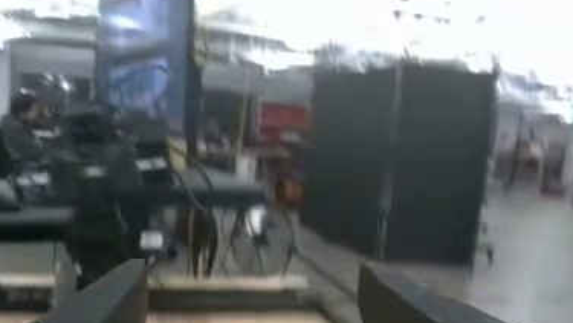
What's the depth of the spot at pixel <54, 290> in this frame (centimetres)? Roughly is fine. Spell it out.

Seventy-one centimetres.

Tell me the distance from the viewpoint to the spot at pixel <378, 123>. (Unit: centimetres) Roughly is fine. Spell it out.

Four hundred fifty centimetres.

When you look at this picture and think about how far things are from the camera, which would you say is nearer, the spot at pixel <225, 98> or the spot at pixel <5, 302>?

The spot at pixel <5, 302>.

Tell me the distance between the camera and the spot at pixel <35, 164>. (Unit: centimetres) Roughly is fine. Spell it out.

Fifty-four centimetres.

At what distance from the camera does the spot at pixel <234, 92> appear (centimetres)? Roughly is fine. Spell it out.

Five hundred two centimetres.

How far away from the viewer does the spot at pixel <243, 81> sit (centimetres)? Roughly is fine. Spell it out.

Five hundred three centimetres.

